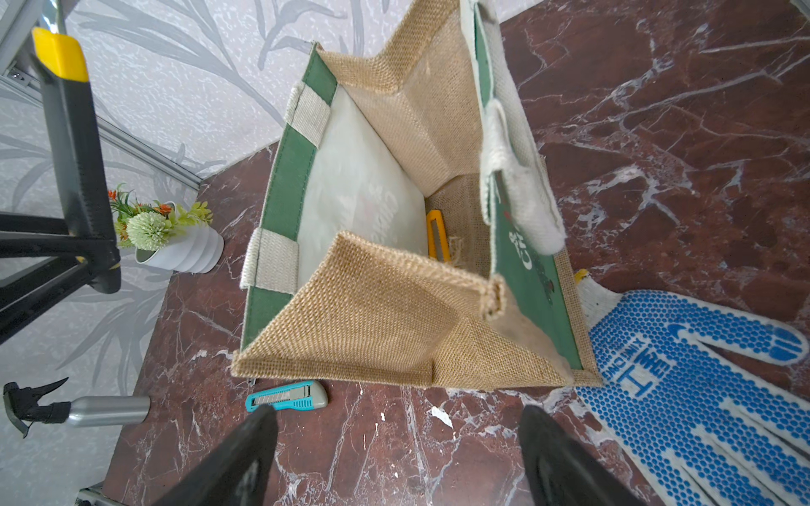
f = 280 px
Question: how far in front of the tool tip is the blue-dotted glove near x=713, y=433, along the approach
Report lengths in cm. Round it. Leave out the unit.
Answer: 7

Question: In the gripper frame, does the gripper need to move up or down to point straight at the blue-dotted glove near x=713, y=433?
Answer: down

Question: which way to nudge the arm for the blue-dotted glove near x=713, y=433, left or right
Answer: right

